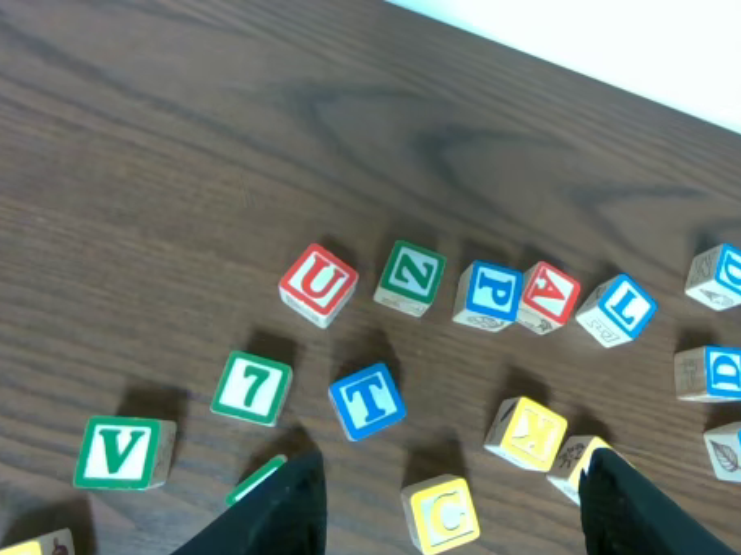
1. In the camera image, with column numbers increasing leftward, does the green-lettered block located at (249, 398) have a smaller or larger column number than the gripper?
Larger.
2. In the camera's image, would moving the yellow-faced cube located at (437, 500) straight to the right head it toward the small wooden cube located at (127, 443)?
No.
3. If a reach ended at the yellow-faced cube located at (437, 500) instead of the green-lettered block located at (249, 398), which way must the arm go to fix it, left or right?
Left.
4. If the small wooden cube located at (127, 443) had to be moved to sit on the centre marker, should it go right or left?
Right.
